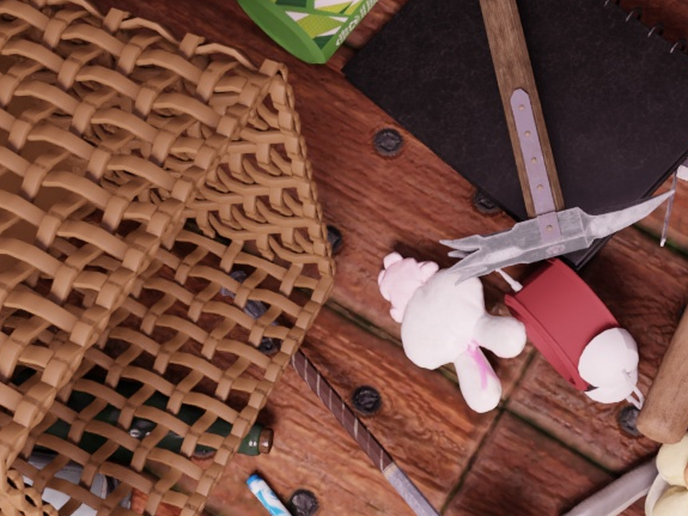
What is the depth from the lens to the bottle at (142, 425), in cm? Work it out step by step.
Opposite edges: (72, 391), (262, 454)
Physical size parallel to the image plane: about 13.5 cm
Size in the image = sqrt((262 - 72)^2 + (454 - 391)^2) = 200 px
Focal length: about 1100 px
Distance = focal length * physical size / size in the image = 1100 * 13.5 / 200 = 74.2 cm
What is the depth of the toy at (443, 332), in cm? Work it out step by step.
Opposite edges: (385, 256), (513, 357)
Physical size parallel to the image plane: about 11.1 cm
Size in the image = sqrt((513 - 385)^2 + (357 - 256)^2) = 163 px
Distance = focal length * physical size / size in the image = 1100 * 11.1 / 163 = 74.9 cm
